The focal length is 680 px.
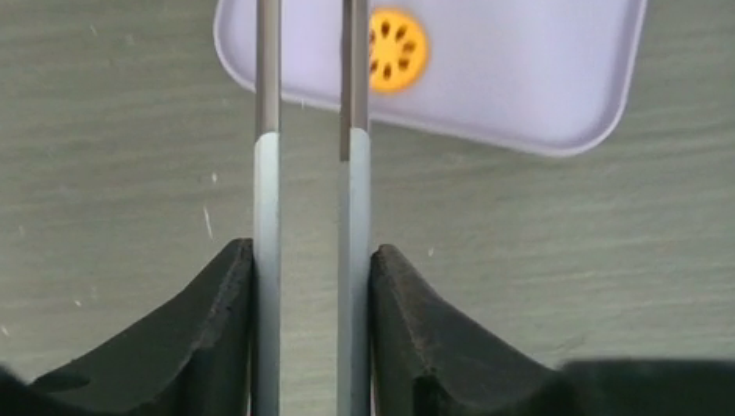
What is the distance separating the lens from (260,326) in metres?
0.128

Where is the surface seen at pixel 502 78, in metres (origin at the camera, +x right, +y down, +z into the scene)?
(0.072, -0.070, 0.368)

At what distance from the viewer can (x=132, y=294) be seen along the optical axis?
36.9 centimetres

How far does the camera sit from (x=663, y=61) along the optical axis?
0.372 meters

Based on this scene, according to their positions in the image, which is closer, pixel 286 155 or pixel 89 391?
pixel 89 391

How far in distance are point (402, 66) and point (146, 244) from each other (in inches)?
6.76

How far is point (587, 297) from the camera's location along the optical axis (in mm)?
374

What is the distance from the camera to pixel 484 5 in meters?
0.368

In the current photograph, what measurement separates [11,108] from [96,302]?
11.9cm

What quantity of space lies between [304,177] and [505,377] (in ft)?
0.980

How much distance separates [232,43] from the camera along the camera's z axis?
36.2 cm

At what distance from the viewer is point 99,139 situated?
0.367m

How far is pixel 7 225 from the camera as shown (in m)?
0.367

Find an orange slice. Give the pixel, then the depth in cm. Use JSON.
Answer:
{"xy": [396, 49], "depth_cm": 35.9}

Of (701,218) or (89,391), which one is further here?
(701,218)

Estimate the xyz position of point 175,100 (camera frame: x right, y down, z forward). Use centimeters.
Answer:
(-10.7, -6.0, 36.8)

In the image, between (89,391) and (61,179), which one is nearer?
(89,391)

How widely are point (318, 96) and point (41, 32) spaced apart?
16.2 centimetres
